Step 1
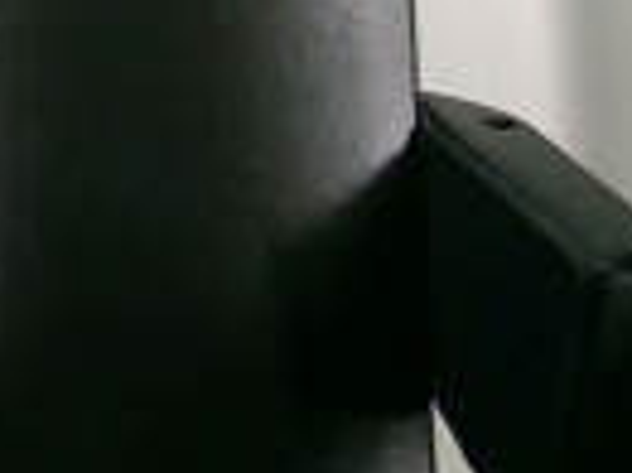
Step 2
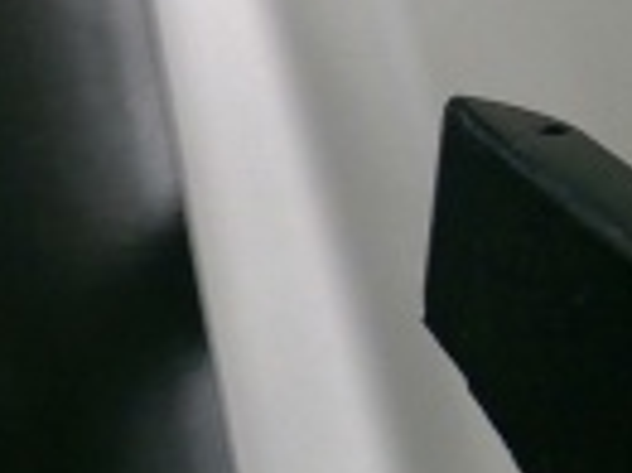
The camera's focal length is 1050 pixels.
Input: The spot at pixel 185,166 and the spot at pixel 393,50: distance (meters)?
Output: roughly 0.047 m
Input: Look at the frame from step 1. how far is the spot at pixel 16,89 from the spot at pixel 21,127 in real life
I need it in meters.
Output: roughly 0.003 m
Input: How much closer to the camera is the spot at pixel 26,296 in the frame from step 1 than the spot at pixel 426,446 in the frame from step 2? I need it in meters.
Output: 0.120 m
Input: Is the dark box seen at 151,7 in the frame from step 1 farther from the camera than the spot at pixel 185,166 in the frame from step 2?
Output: no
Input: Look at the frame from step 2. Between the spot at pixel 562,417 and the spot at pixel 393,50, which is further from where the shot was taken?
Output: the spot at pixel 393,50
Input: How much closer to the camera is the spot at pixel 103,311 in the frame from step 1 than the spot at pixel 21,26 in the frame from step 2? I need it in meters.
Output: 0.029 m
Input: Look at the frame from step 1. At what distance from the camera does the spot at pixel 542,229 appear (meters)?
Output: roughly 0.079 m
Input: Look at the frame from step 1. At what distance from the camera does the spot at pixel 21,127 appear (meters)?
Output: roughly 0.087 m
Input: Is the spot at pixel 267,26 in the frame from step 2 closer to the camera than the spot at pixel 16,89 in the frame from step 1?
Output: no
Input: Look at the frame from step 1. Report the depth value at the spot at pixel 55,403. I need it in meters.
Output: roughly 0.085 m
